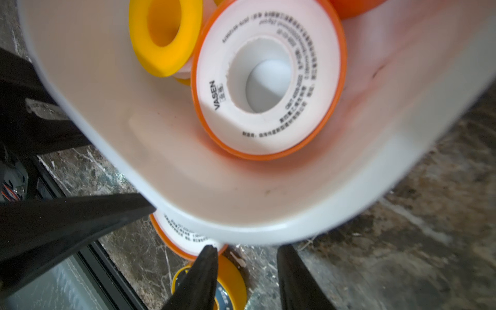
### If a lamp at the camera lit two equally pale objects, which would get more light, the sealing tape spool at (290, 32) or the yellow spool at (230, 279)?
the sealing tape spool

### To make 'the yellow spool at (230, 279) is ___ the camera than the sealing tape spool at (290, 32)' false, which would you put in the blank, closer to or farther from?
closer to

